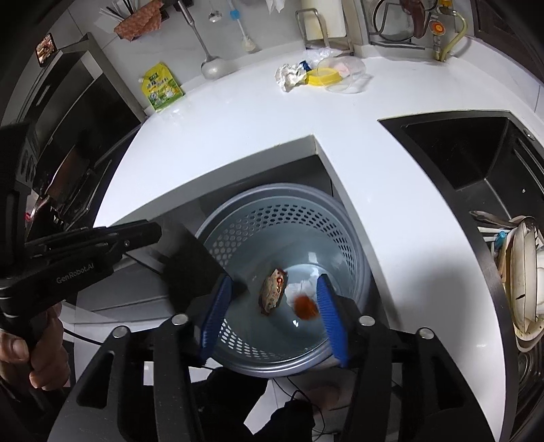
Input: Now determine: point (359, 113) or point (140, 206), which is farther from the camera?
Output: Point (140, 206)
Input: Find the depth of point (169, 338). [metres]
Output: 0.06 metres
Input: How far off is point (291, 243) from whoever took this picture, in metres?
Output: 0.44 metres
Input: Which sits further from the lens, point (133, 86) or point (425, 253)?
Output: Point (133, 86)
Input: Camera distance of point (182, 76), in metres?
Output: 0.55 metres
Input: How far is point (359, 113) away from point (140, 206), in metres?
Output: 0.37 metres
